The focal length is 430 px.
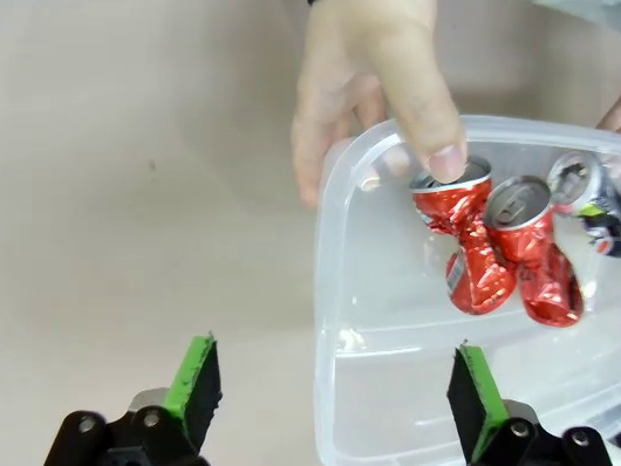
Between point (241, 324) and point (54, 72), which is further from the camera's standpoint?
point (241, 324)

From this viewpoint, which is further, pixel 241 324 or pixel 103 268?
pixel 241 324

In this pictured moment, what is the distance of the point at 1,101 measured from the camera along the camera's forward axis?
0.287 m

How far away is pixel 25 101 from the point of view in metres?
0.294

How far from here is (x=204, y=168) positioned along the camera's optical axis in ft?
1.152

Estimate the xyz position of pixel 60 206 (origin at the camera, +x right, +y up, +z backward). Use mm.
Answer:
(-219, 25, -329)

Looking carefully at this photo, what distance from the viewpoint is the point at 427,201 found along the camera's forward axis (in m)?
0.237

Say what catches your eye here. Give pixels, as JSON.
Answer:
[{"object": "clear tub", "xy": [329, 313]}]

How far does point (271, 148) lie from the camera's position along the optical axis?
359 mm

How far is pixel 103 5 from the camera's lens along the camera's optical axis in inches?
11.30

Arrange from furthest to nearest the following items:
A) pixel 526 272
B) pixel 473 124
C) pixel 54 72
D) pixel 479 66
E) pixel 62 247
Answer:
1. pixel 479 66
2. pixel 62 247
3. pixel 54 72
4. pixel 526 272
5. pixel 473 124

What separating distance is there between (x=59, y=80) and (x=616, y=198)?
44.3cm

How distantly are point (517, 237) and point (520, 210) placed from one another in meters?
0.017

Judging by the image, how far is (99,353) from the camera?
14.84 inches

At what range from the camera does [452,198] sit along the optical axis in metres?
0.226

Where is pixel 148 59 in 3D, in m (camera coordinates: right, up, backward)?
(-0.133, 0.143, -0.312)

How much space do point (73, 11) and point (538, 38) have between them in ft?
1.499
